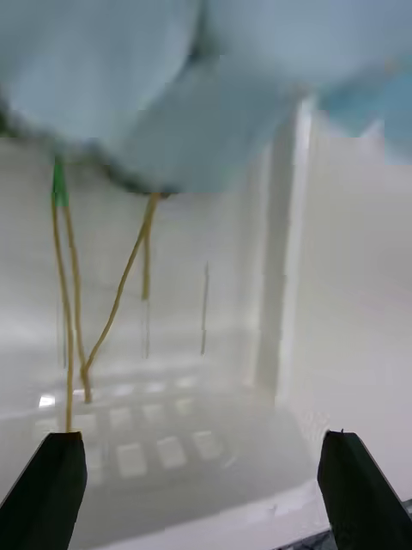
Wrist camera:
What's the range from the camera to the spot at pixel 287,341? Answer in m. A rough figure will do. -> 0.28
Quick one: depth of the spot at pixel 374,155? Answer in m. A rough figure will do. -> 0.33
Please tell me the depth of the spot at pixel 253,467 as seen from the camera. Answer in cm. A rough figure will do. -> 33
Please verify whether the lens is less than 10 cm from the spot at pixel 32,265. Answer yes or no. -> No.
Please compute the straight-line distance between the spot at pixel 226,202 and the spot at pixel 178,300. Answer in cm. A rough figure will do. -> 9
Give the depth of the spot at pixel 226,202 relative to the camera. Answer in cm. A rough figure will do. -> 27
